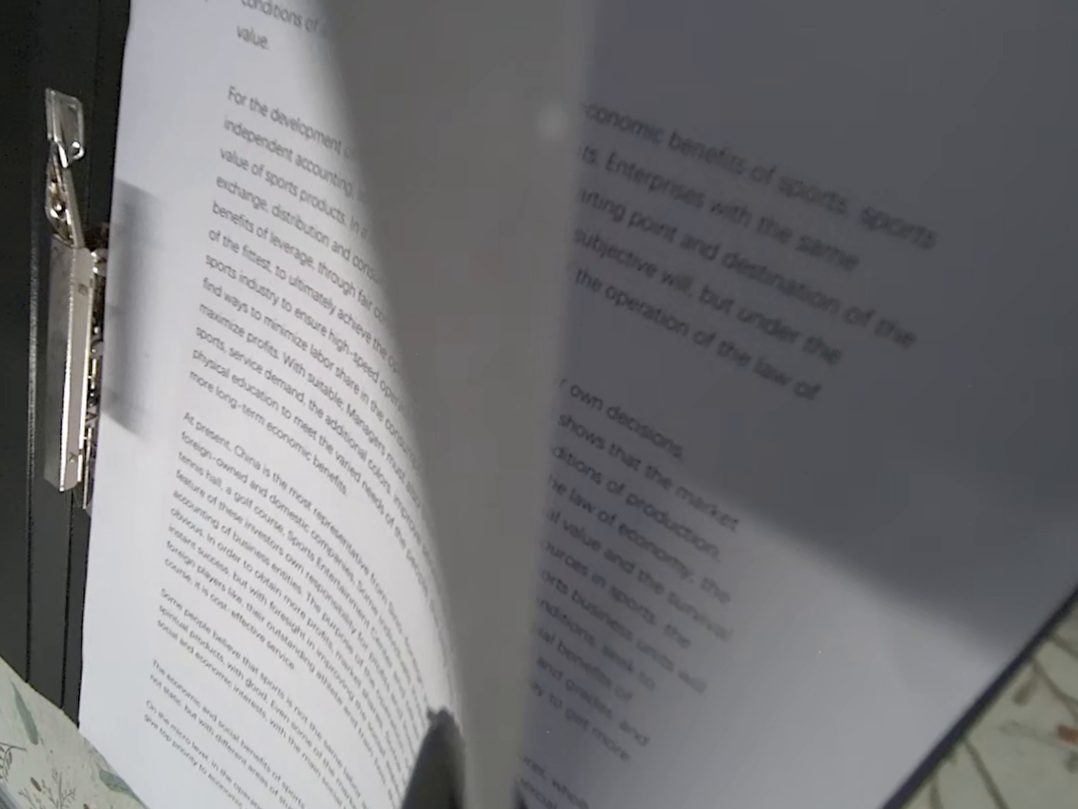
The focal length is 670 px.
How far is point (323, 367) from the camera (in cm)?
16.1
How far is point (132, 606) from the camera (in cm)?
22.8
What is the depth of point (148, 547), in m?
0.214
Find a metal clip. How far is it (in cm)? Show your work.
Pixel: (76, 267)
Edge pixels: (72, 487), (75, 98)
Apparent size = sqrt((75 - 72)^2 + (487 - 98)^2) = 389 px
Real size ≈ 9.7 cm
Distance = focal length * real size / apparent size = 670 * 9.7 / 389 = 16.7 cm
